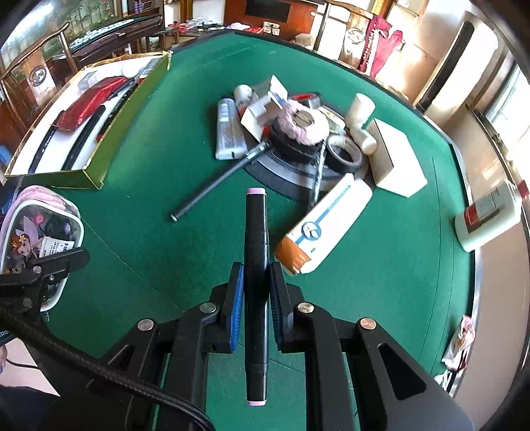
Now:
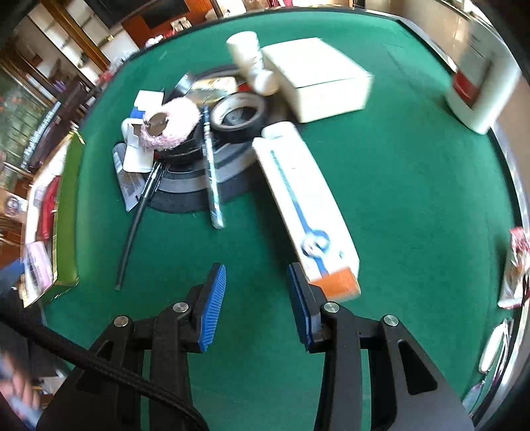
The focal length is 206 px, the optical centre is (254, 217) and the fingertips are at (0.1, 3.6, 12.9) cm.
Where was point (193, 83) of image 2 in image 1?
[320, 105]
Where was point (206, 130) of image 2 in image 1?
[322, 147]
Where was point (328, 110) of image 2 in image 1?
[393, 187]
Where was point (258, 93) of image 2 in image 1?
[361, 148]
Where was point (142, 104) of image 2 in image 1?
[277, 89]
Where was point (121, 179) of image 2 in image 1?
[223, 129]
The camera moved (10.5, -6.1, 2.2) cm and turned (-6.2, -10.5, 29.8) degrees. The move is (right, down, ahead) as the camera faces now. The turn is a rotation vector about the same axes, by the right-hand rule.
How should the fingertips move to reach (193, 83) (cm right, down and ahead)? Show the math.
In image 1: (320, 105)
Lens distortion: too large to triangulate
Depth: about 18.8 cm
Right of the camera: about -6.9 cm
Down from the camera: about -15.1 cm
From the fingertips = (right, down, depth) - fingertips = (-6.9, -15.1, 18.8) - (0.1, 3.6, 12.9) = (-7.0, -18.7, 5.9) cm
If I closed now, would that point be between the fingertips? no
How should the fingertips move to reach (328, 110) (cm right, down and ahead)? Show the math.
In image 1: (393, 187)
Lens distortion: too large to triangulate
Depth: about 16.0 cm
Right of the camera: about 6.7 cm
Down from the camera: about -9.7 cm
From the fingertips = (right, down, depth) - fingertips = (6.7, -9.7, 16.0) - (0.1, 3.6, 12.9) = (6.6, -13.3, 3.1) cm
If I closed now, would that point be between the fingertips? no
